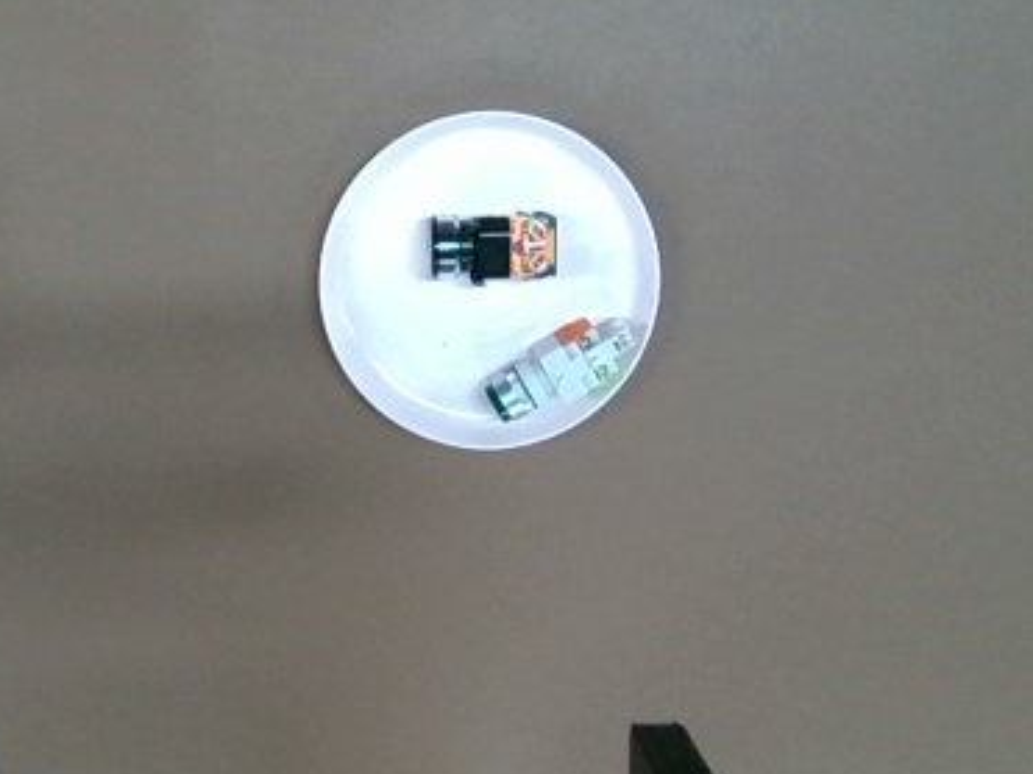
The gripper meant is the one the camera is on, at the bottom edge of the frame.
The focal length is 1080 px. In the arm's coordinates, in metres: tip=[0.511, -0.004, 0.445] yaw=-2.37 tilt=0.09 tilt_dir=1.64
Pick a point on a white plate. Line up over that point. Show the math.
White plate: pixel (416, 338)
Going straight down, the gripper lands at: (399, 317)
Error right in the image ≈ 0.009 m
Error up in the image ≈ -0.012 m
Image right, in the arm's axes = (cos(yaw), sin(yaw)) = (cos(-2.37), sin(-2.37)) = (-0.717, -0.697)
Image up, in the arm's axes = (-sin(yaw), cos(yaw)) = (0.697, -0.717)
Move = error right × image right + error up × image up = 0.009 × (-0.717, -0.697) + (-0.012) × (0.697, -0.717) = (-0.015, 0.002) m
Target = tip + move = (0.511, -0.004) + (-0.015, 0.002) = (0.496, -0.002) m
Length of the move = √((-0.015)² + 0.002²) = 0.015 m
Already lined up (within 0.02 m)? 0.015 < 0.02, so yes
